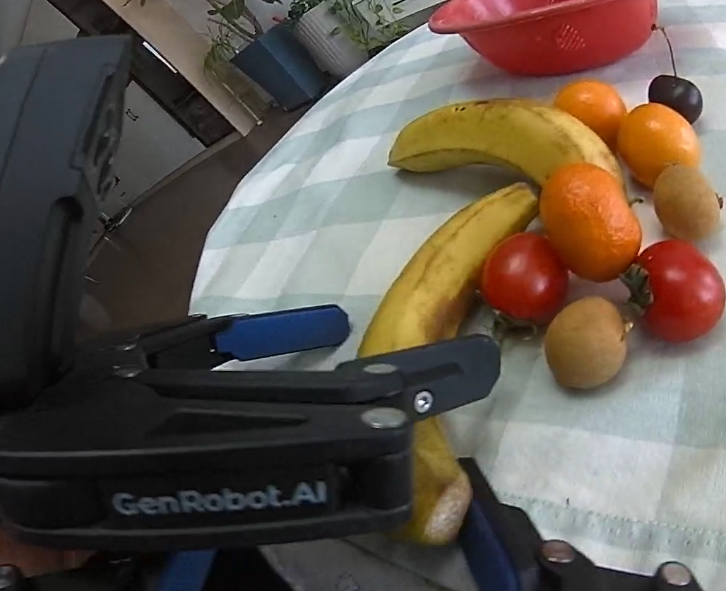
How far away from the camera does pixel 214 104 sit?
2.809m

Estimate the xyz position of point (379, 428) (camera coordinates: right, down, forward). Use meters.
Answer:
(0.003, 0.020, 0.064)

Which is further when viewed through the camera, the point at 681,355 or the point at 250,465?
the point at 681,355

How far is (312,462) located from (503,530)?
0.049 meters

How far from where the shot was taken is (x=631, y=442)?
97mm

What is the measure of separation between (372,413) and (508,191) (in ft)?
0.400

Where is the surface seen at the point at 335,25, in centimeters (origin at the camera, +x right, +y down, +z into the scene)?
(-12.0, -147.4, 201.3)

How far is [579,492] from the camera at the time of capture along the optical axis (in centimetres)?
9.7

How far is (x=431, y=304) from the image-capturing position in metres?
0.145

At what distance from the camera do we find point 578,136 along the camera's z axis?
5.54 inches

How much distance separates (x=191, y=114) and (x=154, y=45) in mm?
692

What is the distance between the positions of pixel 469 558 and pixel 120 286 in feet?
10.335

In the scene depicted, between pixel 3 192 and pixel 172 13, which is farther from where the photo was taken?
pixel 172 13

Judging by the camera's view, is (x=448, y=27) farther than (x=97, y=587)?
Yes

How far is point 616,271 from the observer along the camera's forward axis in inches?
4.47

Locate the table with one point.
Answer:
(724,467)

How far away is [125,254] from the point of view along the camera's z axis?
127.27 inches

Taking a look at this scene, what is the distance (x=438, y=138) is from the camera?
0.206 m
